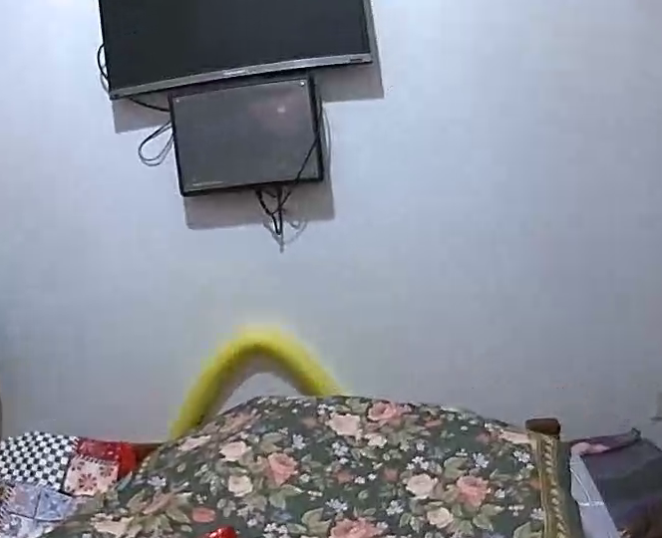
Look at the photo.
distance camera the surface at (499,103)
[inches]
64.2 inches

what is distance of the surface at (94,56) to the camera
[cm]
166.2 centimetres

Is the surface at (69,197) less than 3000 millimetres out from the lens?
Yes

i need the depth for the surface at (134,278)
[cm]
174.8 centimetres

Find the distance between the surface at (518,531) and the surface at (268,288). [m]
1.175 metres

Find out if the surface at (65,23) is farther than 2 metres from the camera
No

